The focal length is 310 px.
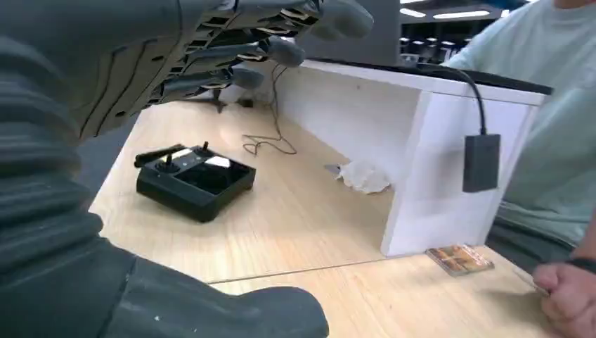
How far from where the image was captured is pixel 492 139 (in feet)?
1.293

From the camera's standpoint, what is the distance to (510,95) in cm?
43.0

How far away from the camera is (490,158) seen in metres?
0.396

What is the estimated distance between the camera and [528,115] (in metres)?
0.460

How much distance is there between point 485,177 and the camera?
397 millimetres
